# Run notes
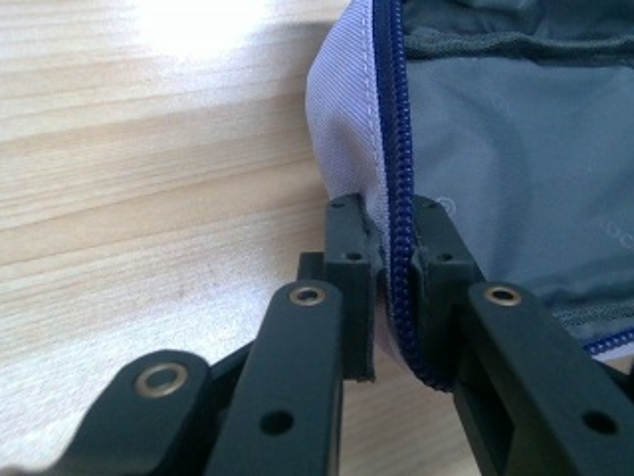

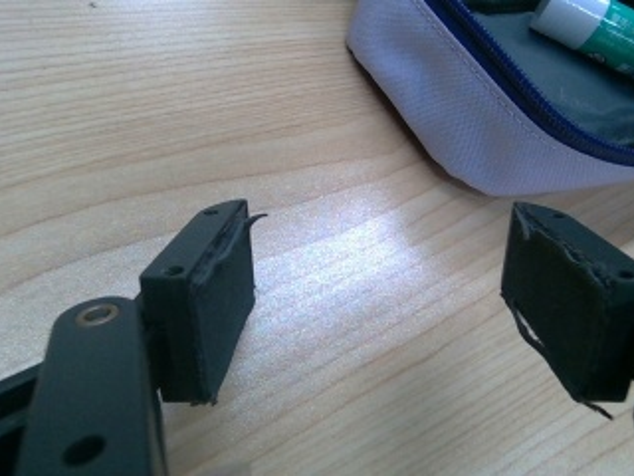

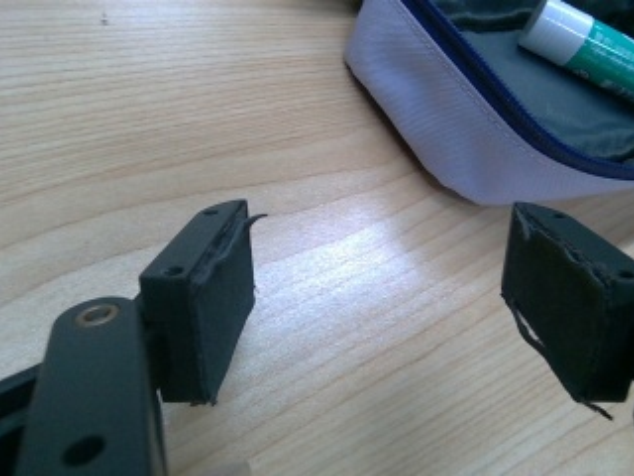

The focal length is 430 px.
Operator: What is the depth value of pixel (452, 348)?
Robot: 13.1 centimetres
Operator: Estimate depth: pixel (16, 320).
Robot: 10.7 centimetres
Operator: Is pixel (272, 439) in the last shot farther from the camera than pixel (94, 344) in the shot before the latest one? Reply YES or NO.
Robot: YES
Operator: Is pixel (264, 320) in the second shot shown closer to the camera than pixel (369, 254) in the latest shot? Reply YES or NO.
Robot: YES
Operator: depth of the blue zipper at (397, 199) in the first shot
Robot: 8.1 centimetres
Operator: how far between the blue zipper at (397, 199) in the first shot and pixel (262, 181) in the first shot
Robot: 9.9 centimetres
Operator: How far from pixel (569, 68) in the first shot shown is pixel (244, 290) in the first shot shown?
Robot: 15.2 centimetres
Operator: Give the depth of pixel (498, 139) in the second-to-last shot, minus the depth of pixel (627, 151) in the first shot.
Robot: -2.0 centimetres
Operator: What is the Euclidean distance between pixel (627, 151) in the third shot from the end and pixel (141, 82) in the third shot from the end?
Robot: 19.3 centimetres
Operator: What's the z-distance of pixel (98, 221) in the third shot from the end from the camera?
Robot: 15.3 centimetres
